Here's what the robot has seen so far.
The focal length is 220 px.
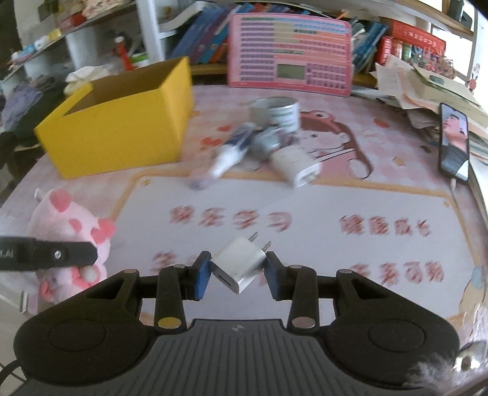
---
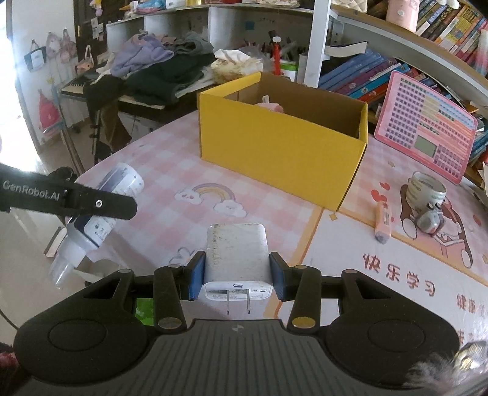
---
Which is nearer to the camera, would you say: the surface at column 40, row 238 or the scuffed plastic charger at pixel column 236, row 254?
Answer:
The scuffed plastic charger at pixel column 236, row 254.
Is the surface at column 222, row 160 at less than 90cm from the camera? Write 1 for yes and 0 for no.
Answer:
1
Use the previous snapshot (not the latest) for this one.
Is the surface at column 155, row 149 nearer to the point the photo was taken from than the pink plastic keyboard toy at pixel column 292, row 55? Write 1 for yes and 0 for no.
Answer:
1
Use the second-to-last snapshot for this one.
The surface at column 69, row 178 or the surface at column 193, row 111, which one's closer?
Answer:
The surface at column 69, row 178.
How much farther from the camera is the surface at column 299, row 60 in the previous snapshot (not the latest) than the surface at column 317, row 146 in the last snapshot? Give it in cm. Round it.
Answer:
21cm.
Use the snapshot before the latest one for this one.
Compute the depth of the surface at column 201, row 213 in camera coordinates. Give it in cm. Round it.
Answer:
~27cm.
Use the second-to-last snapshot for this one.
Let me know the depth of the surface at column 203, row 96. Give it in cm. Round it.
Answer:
~51cm.
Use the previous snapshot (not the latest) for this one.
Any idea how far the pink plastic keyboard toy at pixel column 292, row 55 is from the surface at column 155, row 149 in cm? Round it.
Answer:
~42cm.
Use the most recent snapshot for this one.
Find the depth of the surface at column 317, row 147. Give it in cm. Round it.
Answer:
~27cm.
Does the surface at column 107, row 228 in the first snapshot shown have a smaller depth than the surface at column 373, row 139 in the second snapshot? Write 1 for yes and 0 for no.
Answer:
1
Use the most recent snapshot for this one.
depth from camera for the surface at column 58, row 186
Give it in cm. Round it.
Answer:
~9cm.
